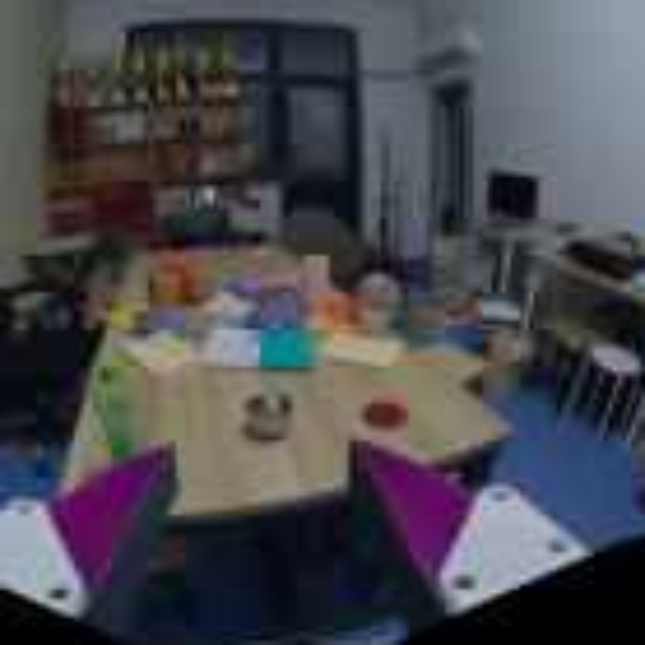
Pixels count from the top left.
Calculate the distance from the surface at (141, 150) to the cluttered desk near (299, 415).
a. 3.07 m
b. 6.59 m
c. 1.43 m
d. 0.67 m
a. 3.07 m
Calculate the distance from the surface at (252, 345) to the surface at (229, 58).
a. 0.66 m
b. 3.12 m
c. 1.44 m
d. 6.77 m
b. 3.12 m
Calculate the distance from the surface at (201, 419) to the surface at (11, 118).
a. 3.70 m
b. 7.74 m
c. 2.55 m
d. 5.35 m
c. 2.55 m
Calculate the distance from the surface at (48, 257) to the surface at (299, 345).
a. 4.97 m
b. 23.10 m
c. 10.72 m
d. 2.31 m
d. 2.31 m
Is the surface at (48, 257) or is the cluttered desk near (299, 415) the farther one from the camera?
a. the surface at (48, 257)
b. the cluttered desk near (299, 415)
a. the surface at (48, 257)
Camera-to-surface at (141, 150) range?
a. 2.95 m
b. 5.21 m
a. 2.95 m
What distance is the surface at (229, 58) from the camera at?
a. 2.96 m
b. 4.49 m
a. 2.96 m
